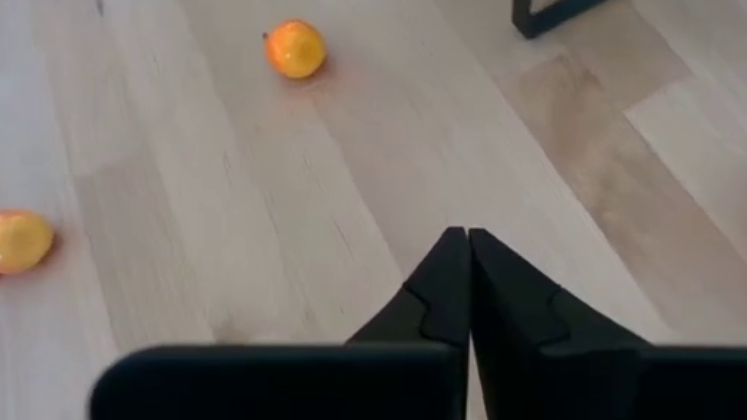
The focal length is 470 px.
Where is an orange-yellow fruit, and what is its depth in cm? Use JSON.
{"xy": [15, 235], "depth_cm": 22.9}
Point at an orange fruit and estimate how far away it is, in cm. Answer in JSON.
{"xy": [295, 45], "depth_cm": 25.2}
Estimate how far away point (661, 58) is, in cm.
25.5
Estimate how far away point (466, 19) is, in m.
0.28
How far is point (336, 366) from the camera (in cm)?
3.4
